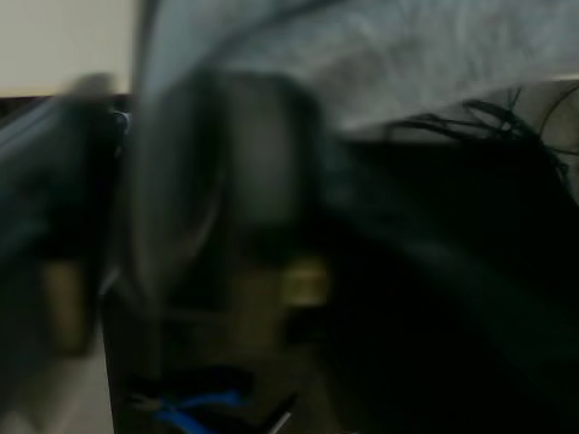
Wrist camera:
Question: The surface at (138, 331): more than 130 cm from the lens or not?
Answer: no

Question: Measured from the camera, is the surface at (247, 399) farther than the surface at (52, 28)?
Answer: yes

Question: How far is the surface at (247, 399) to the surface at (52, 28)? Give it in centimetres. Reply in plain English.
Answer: Estimated: 47.5 cm.

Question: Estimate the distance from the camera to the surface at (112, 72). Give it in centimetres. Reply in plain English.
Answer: Maybe 21.4 cm.

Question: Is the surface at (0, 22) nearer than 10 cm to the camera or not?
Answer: no

